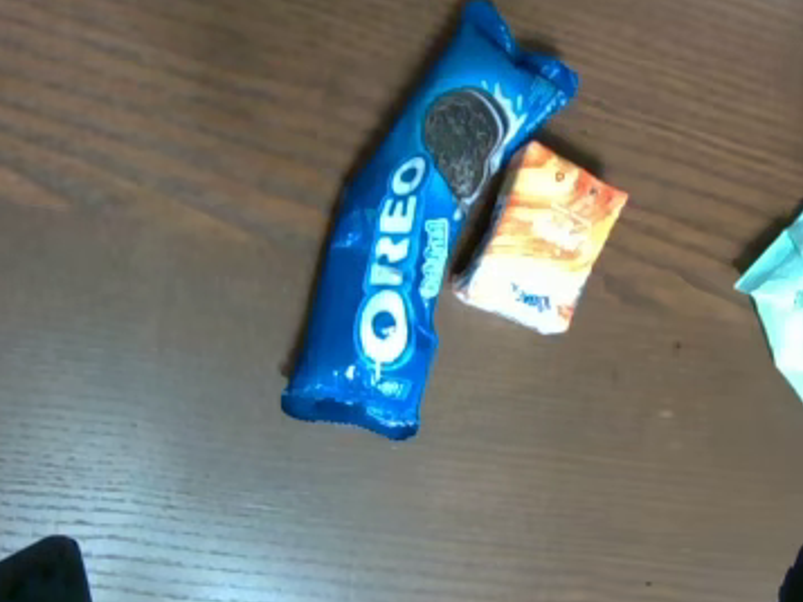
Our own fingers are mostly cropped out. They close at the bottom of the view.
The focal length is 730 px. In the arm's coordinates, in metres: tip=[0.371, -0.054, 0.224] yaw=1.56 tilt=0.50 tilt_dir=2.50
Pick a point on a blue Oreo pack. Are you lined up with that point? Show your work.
Blue Oreo pack: at (493, 93)
Going straight down, the gripper lands at: (263, 370)
Gap right in the picture ≈ 0.091 m
Gap up in the picture ≈ 0.118 m
Picture right, in the arm's axes = (cos(yaw), sin(yaw)) = (cos(1.56), sin(1.56)) = (0.011, 1.000)
Picture up, in the arm's axes = (-sin(yaw), cos(yaw)) = (-1.000, 0.011)
Move = gap right × picture right + gap up × picture up = 0.091 × (0.011, 1.000) + 0.118 × (-1.000, 0.011) = (-0.117, 0.092) m
Target = tip + move = (0.371, -0.054) + (-0.117, 0.092) = (0.254, 0.038) m
Distance to move = √((-0.117)² + 0.092²) = 0.149 m
Lined up (within 0.02 m)? 0.149 ≥ 0.02, so no
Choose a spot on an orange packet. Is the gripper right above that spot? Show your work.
Orange packet: at (556, 207)
Going straight down, the gripper lands at: (263, 370)
Gap right in the picture ≈ 0.120 m
Gap up in the picture ≈ 0.071 m
Picture right, in the arm's axes = (cos(yaw), sin(yaw)) = (cos(1.56), sin(1.56)) = (0.011, 1.000)
Picture up, in the arm's axes = (-sin(yaw), cos(yaw)) = (-1.000, 0.011)
Move = gap right × picture right + gap up × picture up = 0.120 × (0.011, 1.000) + 0.071 × (-1.000, 0.011) = (-0.070, 0.121) m
Target = tip + move = (0.371, -0.054) + (-0.070, 0.121) = (0.301, 0.067) m
Distance to move = √((-0.070)² + 0.121²) = 0.140 m
Lined up (within 0.02 m)? 0.140 ≥ 0.02, so no
